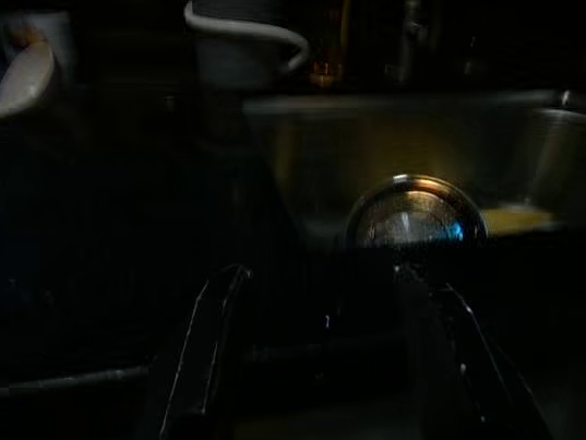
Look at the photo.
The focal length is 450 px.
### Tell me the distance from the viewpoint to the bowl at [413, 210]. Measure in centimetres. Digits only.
52.7

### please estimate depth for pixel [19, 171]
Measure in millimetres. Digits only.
335

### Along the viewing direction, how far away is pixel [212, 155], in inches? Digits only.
15.2

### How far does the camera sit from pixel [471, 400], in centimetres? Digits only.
6.8

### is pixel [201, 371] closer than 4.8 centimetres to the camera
No.

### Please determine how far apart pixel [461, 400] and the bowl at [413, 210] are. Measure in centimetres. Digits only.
47.3

